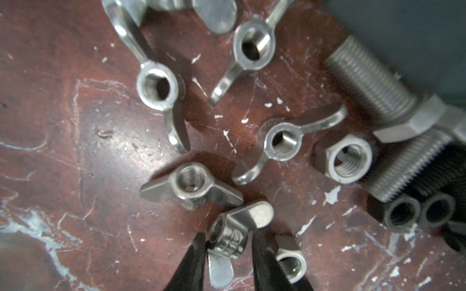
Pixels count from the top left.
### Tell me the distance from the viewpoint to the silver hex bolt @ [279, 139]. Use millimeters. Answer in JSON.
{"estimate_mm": 90}

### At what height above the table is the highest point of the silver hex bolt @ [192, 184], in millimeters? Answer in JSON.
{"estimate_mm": 22}

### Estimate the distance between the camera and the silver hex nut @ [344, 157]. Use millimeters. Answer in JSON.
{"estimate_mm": 96}

